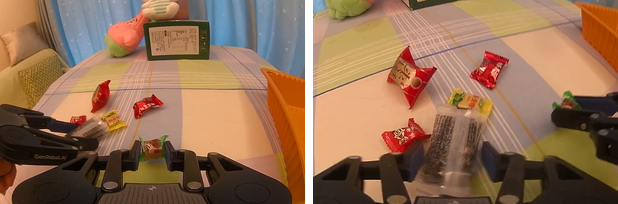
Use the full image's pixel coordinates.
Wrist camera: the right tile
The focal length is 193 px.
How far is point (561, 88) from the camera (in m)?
0.224
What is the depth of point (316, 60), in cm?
27.1
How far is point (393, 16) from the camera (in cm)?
36.0
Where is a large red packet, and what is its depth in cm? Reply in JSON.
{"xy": [411, 77], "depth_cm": 19.7}
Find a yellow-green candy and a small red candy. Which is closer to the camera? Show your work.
Yellow-green candy: at (471, 102), depth ≈ 19.5 cm
Small red candy: at (403, 137), depth ≈ 16.6 cm
Compare the depths: 16.6 < 19.5
Answer: small red candy
